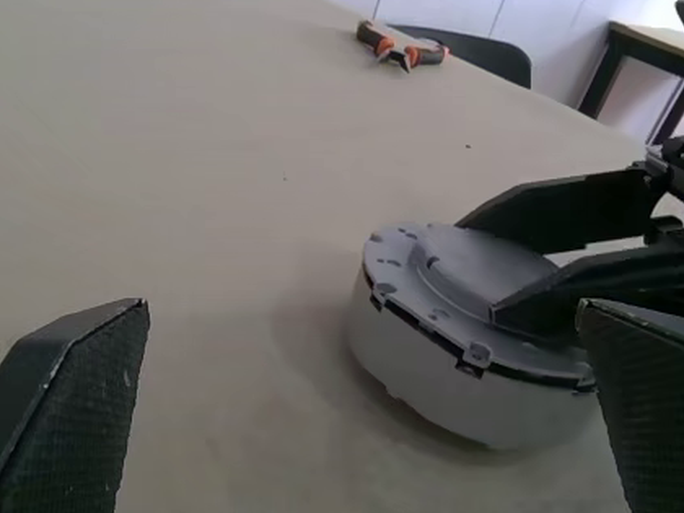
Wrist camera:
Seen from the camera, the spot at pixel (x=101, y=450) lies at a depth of 0.08 meters.
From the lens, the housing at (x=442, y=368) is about 0.18 meters away.
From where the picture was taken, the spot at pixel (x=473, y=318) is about 0.19 meters away.
